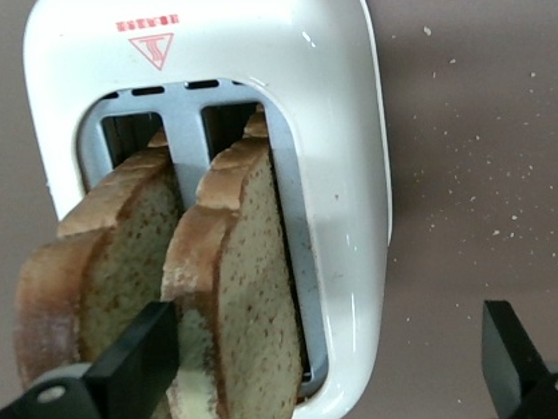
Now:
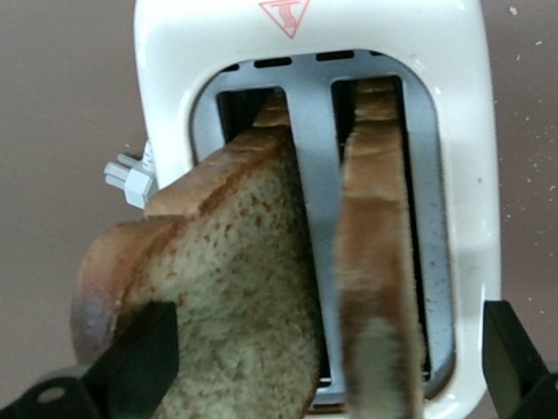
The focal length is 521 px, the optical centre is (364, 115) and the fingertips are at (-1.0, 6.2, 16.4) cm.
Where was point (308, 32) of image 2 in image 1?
[174, 64]
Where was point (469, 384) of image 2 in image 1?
[343, 385]
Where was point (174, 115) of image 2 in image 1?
[64, 139]
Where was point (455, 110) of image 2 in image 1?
[310, 132]
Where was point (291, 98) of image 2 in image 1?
[166, 122]
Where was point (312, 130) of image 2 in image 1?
[188, 149]
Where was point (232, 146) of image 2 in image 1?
[124, 166]
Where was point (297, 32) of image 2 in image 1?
[164, 64]
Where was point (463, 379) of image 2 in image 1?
[336, 379]
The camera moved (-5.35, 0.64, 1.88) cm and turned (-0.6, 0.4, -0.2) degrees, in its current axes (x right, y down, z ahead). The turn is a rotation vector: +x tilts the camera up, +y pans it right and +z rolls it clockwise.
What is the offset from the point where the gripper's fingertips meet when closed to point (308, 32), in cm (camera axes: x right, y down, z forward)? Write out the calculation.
Match in image 1: (174, 64)
Lens distortion: small
With the camera's turn undone = (174, 64) rotated by (0.6, -0.4, 0.2) degrees = (170, 58)
Disparity in x = 170 - 308 = -138 px
Pixels from centre = 170 - 364 = -194 px
Depth = (focal length * move right - pixels from centre * move ahead) / disparity = (521 * (-5.35) - (-194) * 1.88) / (-138) = (-2787.35 - (-364.72)) / (-138) = -2422.63 / (-138) = 17.6 cm
Right of the camera = (x - centre x) * depth / focal length = (308 - 364) * 17.6 / 521 = -1.9 cm
Down from the camera = (y - centre y) * depth / focal length = (32 - 115) * 17.6 / 521 = -2.8 cm
Offset = (right, down, depth) - fingertips = (-1.9, -2.8, 17.6) - (-1.0, 6.2, 16.4) = (-0.9, -9.0, 1.2) cm
Between the fingers? no
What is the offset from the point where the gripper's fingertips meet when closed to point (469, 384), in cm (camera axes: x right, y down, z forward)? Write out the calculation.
Match in image 1: (343, 385)
Lens distortion: small
With the camera's turn undone = (343, 385) rotated by (0.6, -0.4, 0.2) degrees = (339, 378)
Disparity in x = 339 - 469 = -130 px
Pixels from centre = 339 - 364 = -25 px
Depth = (focal length * move right - pixels from centre * move ahead) / disparity = (521 * (-5.35) - (-25) * 1.88) / (-130) = (-2787.35 - (-47)) / (-130) = -2740.35 / (-130) = 21.1 cm
Right of the camera = (x - centre x) * depth / focal length = (469 - 364) * 21.1 / 521 = 4.3 cm
Down from the camera = (y - centre y) * depth / focal length = (384 - 115) * 21.1 / 521 = 10.9 cm
Offset = (right, down, depth) - fingertips = (4.3, 10.9, 21.1) - (-1.0, 6.2, 16.4) = (5.3, 4.7, 4.7) cm
Between the fingers? no
